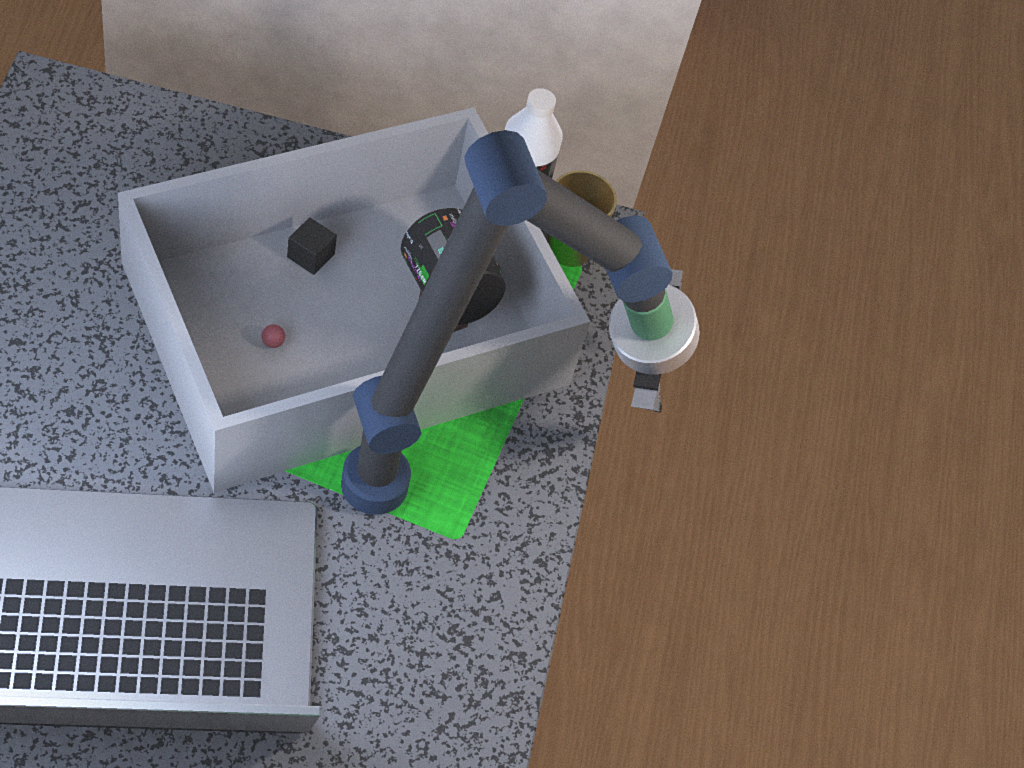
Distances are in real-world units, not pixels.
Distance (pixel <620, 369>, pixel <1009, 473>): 0.62 m
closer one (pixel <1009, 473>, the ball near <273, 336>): the ball near <273, 336>
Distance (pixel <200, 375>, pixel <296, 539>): 0.19 m
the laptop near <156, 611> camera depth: 1.70 m
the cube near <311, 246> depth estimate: 1.92 m
